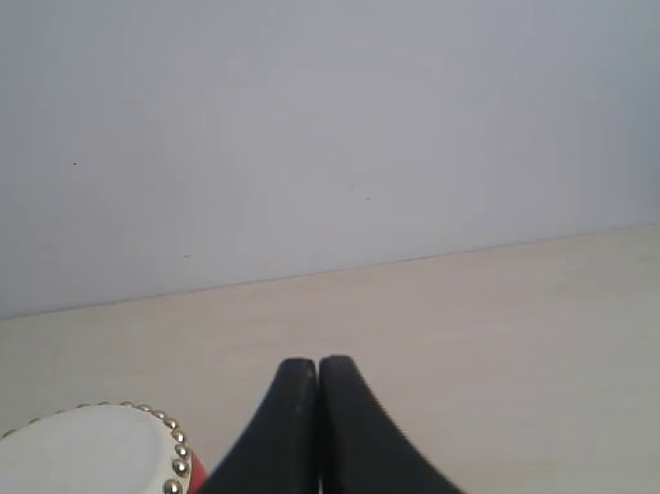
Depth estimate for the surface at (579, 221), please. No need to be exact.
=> approximately 713 mm
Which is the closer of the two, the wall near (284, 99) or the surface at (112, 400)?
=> the surface at (112, 400)
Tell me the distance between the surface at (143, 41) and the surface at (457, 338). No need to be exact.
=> approximately 391 mm
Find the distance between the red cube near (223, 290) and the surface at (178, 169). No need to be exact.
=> This image doesn't seem to have a red cube in it.
